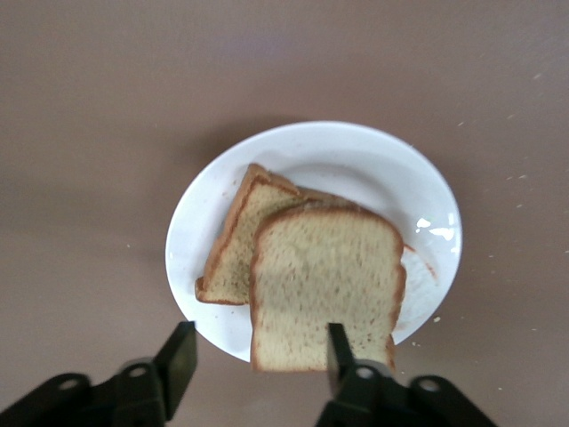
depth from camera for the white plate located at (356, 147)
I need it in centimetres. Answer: Roughly 22.8 cm.
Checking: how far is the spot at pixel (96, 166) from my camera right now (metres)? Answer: Its depth is about 0.253 m.
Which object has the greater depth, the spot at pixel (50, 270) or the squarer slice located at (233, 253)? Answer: The spot at pixel (50, 270) is the more distant one.
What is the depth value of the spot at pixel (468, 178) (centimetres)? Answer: Depth: 27.3 cm.
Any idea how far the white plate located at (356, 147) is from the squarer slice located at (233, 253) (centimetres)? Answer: The distance is about 11.3 cm.
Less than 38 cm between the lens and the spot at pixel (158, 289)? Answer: yep
